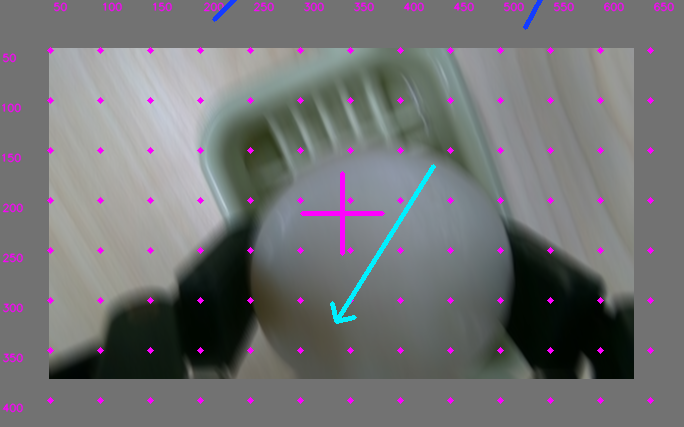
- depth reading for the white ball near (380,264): 0.07 m
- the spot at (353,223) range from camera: 0.07 m
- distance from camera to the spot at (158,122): 0.13 m
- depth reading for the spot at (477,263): 0.07 m
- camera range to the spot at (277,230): 0.07 m
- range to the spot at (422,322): 0.07 m
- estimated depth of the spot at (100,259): 0.14 m
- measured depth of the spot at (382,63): 0.09 m
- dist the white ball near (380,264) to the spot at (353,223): 0.01 m
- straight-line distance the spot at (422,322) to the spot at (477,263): 0.02 m
